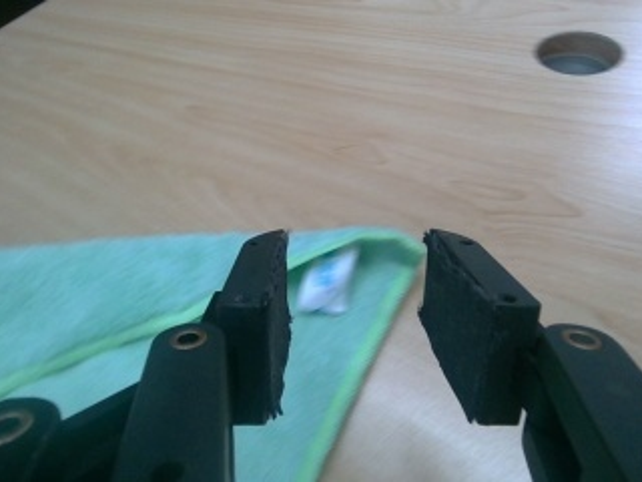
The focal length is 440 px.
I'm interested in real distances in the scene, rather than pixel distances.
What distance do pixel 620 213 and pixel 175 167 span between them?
24.2cm

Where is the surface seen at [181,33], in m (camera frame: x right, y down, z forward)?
(-0.124, -0.185, 0.386)

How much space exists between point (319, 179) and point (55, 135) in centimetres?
21.6

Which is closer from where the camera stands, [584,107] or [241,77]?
[584,107]

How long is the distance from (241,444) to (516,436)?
0.100 m

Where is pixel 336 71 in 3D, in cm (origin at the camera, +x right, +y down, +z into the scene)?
(1.1, -11.9, 30.6)

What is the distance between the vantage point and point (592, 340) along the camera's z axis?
0.064m

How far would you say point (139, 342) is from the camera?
7.93 inches

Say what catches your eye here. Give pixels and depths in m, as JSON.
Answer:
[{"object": "white label", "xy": [328, 280], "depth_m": 0.203}]

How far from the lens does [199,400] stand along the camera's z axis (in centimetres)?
5.7

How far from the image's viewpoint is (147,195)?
26.2 centimetres

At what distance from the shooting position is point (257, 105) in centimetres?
29.8

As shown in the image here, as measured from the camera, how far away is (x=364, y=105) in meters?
0.278

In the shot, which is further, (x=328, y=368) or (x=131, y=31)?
(x=131, y=31)

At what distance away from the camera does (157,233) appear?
0.791 feet

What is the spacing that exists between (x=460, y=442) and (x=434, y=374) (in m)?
0.026

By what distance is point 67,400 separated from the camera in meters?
0.190

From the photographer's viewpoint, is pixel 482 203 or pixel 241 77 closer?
pixel 482 203
